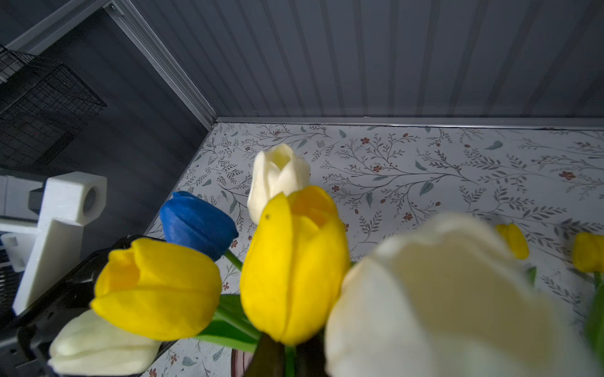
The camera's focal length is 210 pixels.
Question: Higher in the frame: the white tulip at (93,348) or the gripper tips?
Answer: The gripper tips

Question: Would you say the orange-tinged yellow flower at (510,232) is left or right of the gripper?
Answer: Right

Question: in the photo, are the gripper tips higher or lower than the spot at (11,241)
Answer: Lower

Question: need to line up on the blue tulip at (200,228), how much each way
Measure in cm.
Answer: Left 5.1 cm, up 1.6 cm

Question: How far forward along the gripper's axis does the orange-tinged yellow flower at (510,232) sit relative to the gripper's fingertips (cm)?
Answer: Roughly 15.6 cm

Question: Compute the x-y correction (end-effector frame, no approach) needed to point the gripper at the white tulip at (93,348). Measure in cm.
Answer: Left 9.1 cm, down 1.7 cm

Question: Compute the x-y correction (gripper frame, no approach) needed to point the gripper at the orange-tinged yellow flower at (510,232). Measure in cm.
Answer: Right 27.6 cm, down 8.3 cm

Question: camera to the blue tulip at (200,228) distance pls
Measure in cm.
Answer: Roughly 11.6 cm

